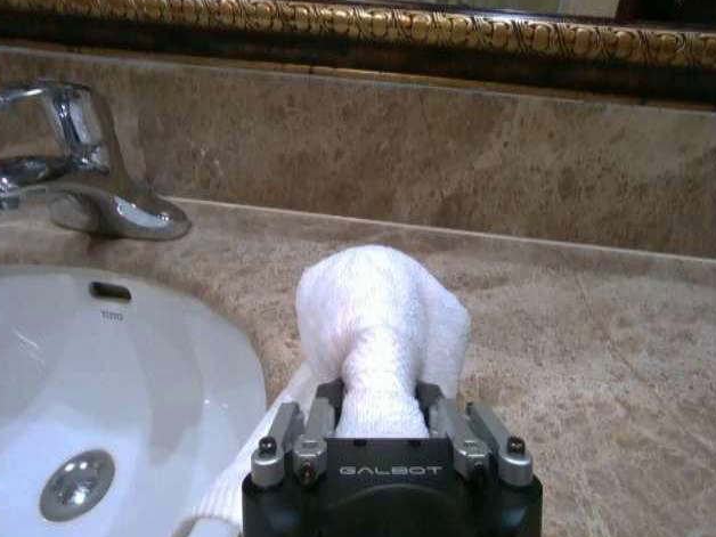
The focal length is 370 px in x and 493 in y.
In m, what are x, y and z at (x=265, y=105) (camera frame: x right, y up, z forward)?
(-0.101, 0.133, 0.404)

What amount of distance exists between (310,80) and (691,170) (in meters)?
0.40

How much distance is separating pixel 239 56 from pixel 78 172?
17.4 cm

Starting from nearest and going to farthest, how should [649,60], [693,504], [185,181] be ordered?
[693,504] < [649,60] < [185,181]

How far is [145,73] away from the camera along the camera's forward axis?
1.327ft

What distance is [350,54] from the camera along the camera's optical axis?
375 mm

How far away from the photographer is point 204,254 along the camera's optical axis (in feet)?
1.21

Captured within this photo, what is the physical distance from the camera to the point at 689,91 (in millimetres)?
356

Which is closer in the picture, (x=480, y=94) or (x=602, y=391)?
(x=602, y=391)

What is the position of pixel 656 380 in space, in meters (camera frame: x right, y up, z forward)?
(0.224, -0.063, 0.274)

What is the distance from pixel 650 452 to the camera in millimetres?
231

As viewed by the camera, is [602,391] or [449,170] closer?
[602,391]

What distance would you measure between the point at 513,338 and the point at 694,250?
277 mm

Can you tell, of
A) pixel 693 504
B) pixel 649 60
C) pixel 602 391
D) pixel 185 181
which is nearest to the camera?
pixel 693 504

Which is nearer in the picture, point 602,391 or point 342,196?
point 602,391

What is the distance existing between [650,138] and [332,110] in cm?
32.5

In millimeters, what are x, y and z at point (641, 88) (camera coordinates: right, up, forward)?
(277, 132, 360)

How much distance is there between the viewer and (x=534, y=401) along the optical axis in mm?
258

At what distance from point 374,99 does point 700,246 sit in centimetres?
38.3

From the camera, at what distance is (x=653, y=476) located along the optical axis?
0.22 m

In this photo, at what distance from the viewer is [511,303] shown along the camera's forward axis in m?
0.34

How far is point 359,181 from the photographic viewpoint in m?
0.42

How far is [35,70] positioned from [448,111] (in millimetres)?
455
